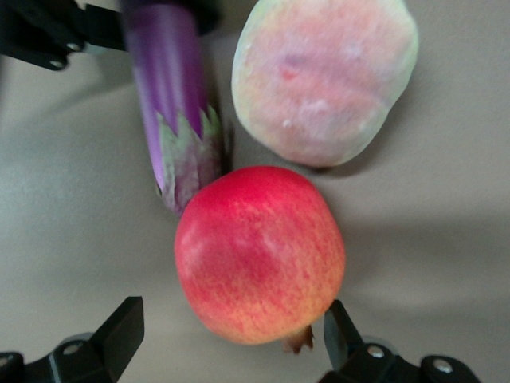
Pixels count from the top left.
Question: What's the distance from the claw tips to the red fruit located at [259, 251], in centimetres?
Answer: 6.3 centimetres

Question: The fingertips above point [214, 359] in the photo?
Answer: yes

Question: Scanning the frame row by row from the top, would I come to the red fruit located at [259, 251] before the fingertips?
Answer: yes

